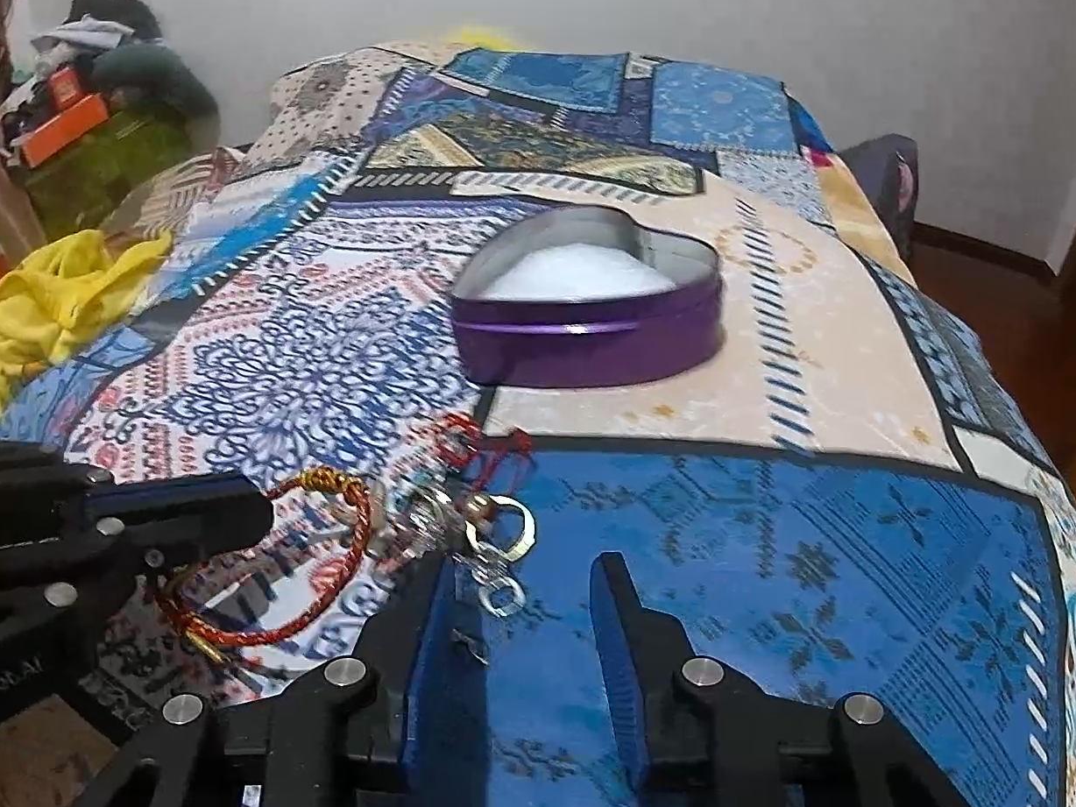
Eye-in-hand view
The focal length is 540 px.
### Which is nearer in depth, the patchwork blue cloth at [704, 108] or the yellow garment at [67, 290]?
the yellow garment

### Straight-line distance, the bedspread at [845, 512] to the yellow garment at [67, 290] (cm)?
75.0 centimeters

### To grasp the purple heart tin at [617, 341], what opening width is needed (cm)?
9.3 centimeters

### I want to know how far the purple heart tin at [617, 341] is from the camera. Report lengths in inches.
6.8 inches

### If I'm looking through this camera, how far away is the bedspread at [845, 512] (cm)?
12.7 centimeters

